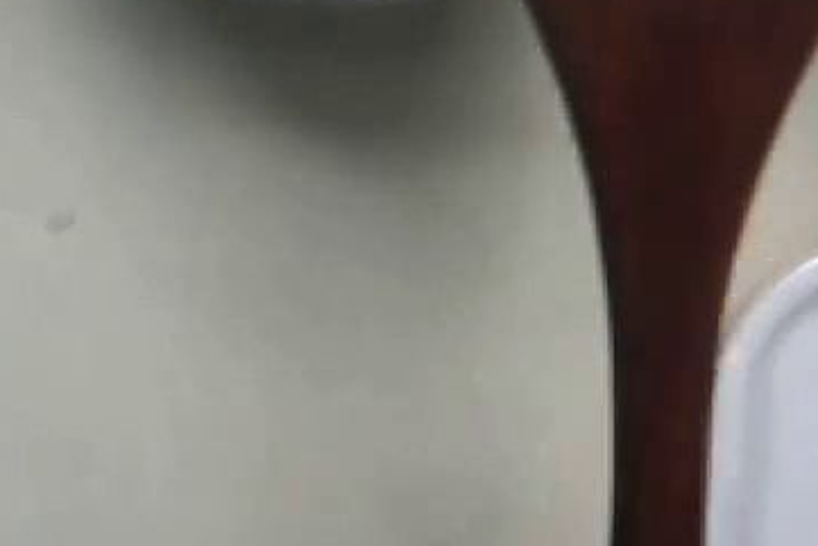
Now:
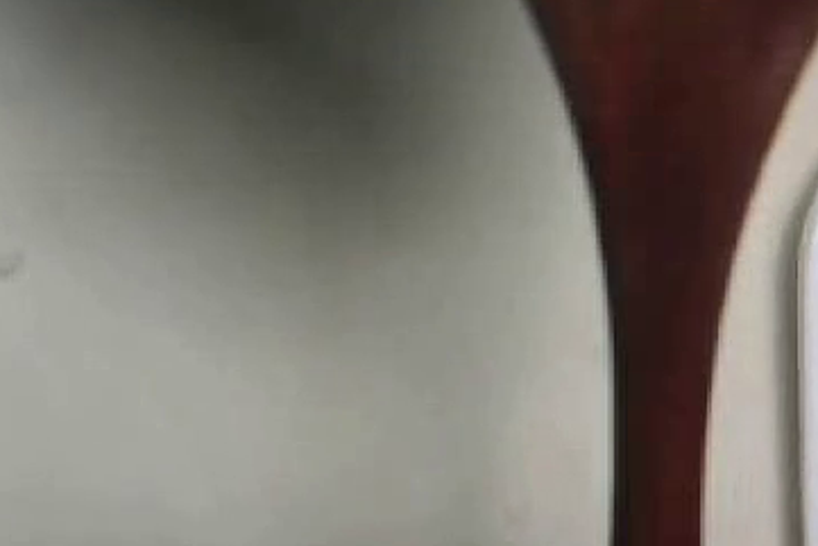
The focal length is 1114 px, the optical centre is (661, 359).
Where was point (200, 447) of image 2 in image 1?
[168, 412]
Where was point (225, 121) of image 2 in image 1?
[245, 153]
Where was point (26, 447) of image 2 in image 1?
[31, 373]
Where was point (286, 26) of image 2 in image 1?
[307, 93]
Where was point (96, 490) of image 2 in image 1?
[76, 425]
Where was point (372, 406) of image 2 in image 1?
[317, 415]
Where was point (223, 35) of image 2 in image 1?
[257, 89]
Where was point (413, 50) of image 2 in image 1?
[403, 132]
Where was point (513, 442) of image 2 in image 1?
[434, 482]
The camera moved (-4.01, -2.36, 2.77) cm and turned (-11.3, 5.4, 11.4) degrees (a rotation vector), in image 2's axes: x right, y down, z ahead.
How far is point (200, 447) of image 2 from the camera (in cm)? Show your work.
Match in image 1: (168, 412)
Lens distortion: small
With the camera's turn undone = (168, 412) rotated by (11.3, -5.4, -11.4) degrees = (36, 302)
Shift in x = 36 - 200 = -164 px
Pixels from centre = 36 - 661 = -625 px
Depth = (focal length * move right - pixels from centre * move ahead) / shift = (1114 * (-4.01) - (-625) * 2.77) / (-164) = (-4467.14 - (-1731.25)) / (-164) = -2735.89 / (-164) = 16.7 cm
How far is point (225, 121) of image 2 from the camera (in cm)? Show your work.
Match in image 1: (245, 153)
Lens distortion: small
With the camera's turn undone = (245, 153) rotated by (11.3, -5.4, -11.4) degrees = (36, 9)
Shift in x = 36 - 225 = -189 px
Pixels from centre = 36 - 661 = -625 px
Depth = (focal length * move right - pixels from centre * move ahead) / shift = (1114 * (-4.01) - (-625) * 2.77) / (-189) = (-4467.14 - (-1731.25)) / (-189) = -2735.89 / (-189) = 14.5 cm
